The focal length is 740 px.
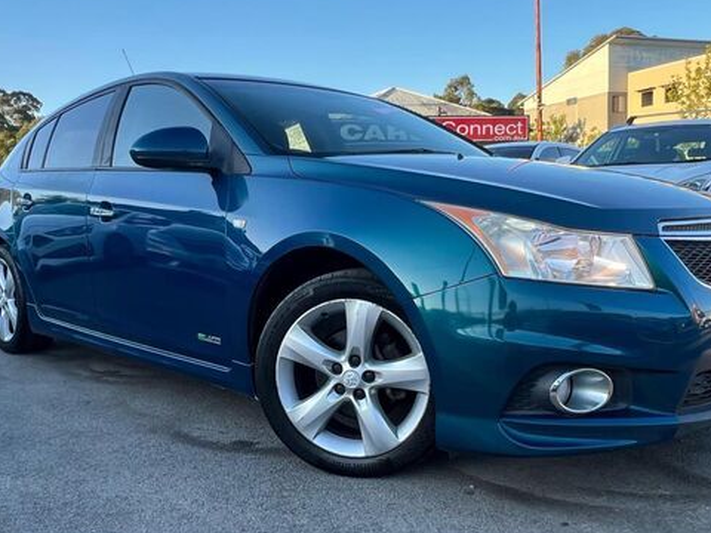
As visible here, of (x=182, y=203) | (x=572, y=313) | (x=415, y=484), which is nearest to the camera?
(x=572, y=313)

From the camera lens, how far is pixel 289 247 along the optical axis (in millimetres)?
2658

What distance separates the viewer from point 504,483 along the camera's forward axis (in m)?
2.58

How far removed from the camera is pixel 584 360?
217 cm

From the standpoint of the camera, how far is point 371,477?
2.59 meters

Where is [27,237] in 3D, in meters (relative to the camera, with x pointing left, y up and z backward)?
(1.85, 0.16, -4.21)

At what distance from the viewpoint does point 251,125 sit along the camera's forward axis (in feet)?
10.0

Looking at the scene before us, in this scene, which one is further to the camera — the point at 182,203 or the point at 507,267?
the point at 182,203

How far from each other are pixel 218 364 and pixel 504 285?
130 centimetres

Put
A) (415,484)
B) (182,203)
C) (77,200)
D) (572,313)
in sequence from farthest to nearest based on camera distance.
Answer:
(77,200) > (182,203) > (415,484) > (572,313)

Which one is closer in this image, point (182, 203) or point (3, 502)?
point (3, 502)

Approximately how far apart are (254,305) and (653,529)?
5.10 feet

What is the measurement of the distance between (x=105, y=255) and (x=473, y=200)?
190cm

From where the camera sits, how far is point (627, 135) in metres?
7.26

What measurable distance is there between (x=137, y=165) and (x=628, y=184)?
83.0 inches

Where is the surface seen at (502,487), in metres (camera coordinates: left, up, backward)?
(-0.51, -0.77, -2.54)

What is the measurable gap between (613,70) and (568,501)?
5035 centimetres

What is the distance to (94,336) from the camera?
3701mm

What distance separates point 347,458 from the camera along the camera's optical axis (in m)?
2.61

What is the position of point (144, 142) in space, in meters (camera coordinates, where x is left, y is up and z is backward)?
(0.84, 0.49, -2.99)

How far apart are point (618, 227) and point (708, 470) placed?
1.05m

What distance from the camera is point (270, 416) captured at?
2.79 metres

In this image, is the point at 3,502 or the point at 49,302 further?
the point at 49,302
